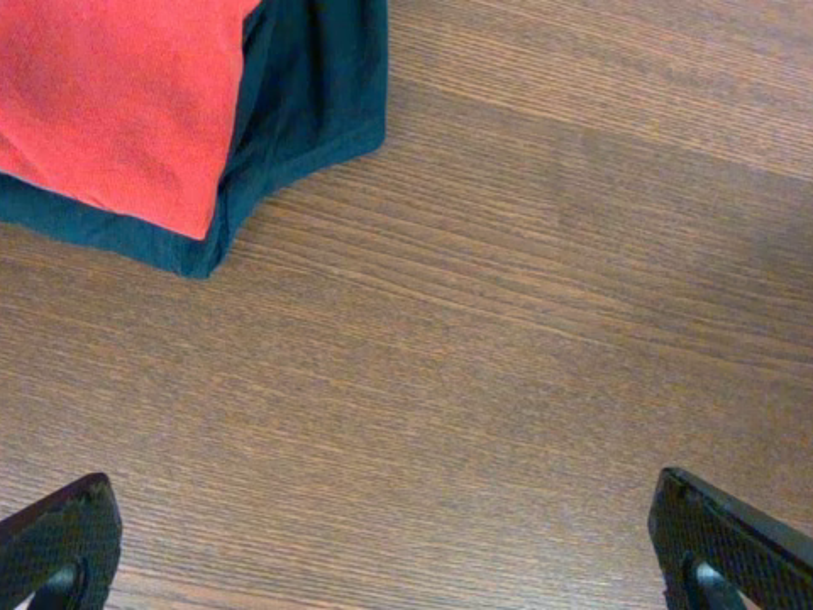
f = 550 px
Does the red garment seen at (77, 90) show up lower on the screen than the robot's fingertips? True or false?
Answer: False.
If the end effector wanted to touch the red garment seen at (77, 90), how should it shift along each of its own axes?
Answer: Left 91 millimeters / up 59 millimeters / forward 101 millimeters.
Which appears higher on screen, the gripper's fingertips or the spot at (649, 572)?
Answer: The gripper's fingertips.
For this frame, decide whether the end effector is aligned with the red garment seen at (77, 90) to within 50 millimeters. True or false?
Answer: False.
